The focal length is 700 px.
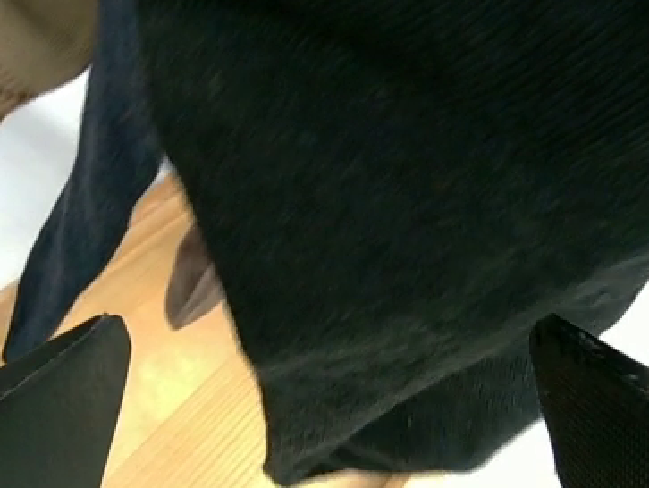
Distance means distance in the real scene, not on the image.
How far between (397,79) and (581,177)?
2.7 centimetres

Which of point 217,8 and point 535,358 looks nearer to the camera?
point 217,8

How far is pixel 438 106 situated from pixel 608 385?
0.171ft

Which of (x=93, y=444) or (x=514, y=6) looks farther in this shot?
(x=93, y=444)

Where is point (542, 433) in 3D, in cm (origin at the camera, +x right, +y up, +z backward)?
(15.0, -13.1, -48.2)

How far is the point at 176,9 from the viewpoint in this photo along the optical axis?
0.089 m

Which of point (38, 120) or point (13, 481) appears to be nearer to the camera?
point (13, 481)

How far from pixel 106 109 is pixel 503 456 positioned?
401 mm

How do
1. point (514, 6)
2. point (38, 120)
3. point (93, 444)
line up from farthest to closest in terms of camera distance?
1. point (38, 120)
2. point (93, 444)
3. point (514, 6)

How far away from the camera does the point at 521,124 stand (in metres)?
0.089

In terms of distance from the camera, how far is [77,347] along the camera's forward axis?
0.405ft

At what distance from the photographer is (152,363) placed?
0.406m

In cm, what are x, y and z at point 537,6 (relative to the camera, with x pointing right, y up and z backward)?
(2.4, 2.7, -8.0)

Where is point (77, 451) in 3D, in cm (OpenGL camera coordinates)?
(-4.3, -3.6, -12.2)

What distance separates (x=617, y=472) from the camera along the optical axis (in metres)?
0.105

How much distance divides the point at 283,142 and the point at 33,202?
0.398m

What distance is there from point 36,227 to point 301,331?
1.229 ft

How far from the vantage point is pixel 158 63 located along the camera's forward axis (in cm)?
9.3

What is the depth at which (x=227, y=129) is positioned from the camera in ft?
0.317

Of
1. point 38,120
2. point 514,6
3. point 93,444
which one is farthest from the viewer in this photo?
point 38,120

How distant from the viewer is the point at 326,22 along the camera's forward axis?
8.7 cm

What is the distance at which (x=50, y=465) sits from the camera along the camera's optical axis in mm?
111
